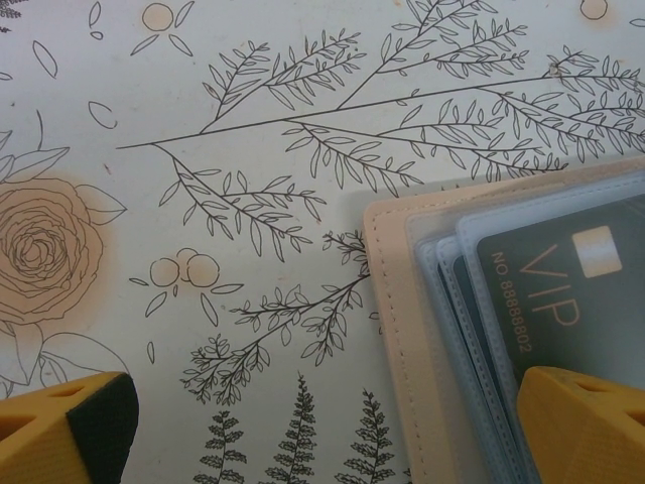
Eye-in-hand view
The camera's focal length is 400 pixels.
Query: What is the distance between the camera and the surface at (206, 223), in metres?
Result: Approximately 0.112 metres
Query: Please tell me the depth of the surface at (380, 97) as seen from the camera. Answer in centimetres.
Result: Approximately 11.7 centimetres
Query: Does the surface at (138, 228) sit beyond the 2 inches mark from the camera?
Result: Yes
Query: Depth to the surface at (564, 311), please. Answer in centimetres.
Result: Approximately 9.6 centimetres
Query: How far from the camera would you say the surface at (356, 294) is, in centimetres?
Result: Approximately 11.0 centimetres
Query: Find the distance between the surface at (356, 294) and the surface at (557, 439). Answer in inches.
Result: Approximately 2.2 inches
